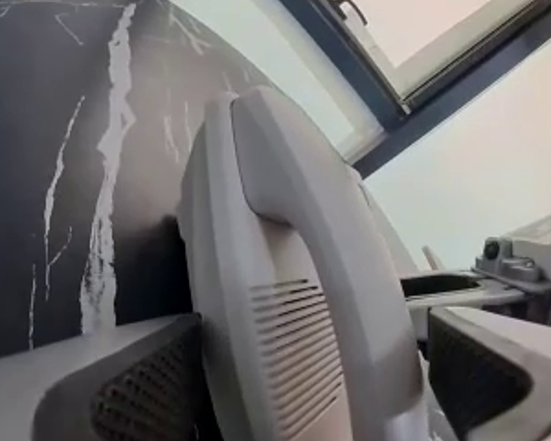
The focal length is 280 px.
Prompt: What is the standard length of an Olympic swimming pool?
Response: 50 metres

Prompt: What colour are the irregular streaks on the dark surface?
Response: White

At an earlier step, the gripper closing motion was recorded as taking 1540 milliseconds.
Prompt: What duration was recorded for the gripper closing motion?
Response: 1540 milliseconds

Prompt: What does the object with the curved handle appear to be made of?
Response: Plastic

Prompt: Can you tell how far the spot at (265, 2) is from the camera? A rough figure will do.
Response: 707 mm

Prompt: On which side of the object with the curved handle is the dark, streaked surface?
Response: On its left side

